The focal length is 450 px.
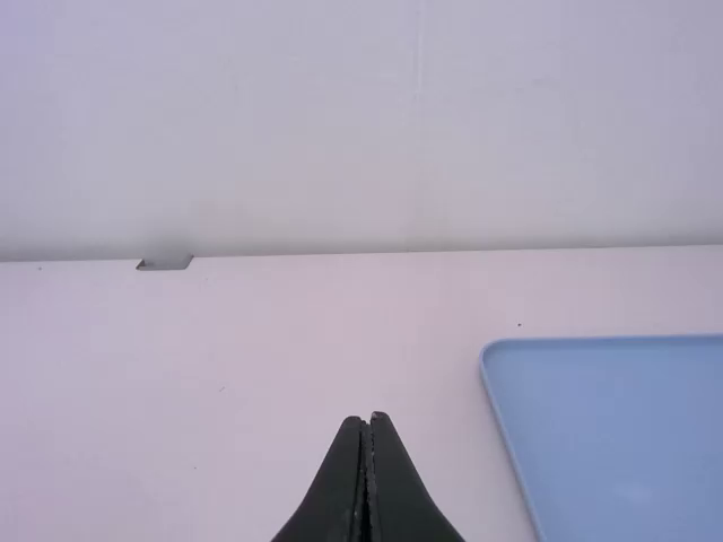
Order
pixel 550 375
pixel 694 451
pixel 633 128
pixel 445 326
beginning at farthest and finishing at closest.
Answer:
pixel 633 128, pixel 445 326, pixel 550 375, pixel 694 451

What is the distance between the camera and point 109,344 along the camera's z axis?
426mm

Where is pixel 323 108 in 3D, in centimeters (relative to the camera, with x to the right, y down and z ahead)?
(-4.5, -19.2, 50.8)

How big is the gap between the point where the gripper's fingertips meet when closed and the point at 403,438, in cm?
25.2

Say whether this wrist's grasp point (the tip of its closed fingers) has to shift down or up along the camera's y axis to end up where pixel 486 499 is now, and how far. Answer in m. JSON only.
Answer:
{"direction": "down", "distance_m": 0.111}

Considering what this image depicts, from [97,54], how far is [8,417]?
0.38 metres

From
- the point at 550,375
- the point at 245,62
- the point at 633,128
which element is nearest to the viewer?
the point at 550,375

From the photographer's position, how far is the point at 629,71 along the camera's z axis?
0.49 meters

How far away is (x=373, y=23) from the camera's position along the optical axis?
46.5cm

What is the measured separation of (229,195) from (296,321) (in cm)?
20.6

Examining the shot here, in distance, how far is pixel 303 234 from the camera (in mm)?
587

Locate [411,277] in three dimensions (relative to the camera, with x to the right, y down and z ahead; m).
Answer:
(0.058, 0.001, 0.529)

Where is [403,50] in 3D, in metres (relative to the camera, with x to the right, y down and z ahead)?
(0.044, -0.245, 0.478)

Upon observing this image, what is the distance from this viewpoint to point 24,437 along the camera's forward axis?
0.33m

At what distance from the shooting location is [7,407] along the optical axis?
1.173 ft

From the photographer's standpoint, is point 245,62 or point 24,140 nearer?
point 245,62

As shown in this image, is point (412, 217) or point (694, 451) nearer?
point (694, 451)

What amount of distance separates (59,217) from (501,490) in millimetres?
602

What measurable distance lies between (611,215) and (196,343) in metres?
0.53

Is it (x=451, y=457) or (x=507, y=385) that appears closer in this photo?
(x=451, y=457)

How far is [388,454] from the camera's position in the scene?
0.07 m

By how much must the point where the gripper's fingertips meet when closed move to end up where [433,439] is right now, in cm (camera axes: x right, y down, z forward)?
(5.2, 8.7, 23.4)

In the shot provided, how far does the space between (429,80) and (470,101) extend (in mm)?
53

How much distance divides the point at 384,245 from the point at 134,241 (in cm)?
33.3

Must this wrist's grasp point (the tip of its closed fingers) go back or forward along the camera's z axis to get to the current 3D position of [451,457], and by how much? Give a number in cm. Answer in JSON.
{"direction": "forward", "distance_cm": 22.0}

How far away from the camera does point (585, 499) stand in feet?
0.92

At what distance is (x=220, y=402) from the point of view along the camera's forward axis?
0.36 meters
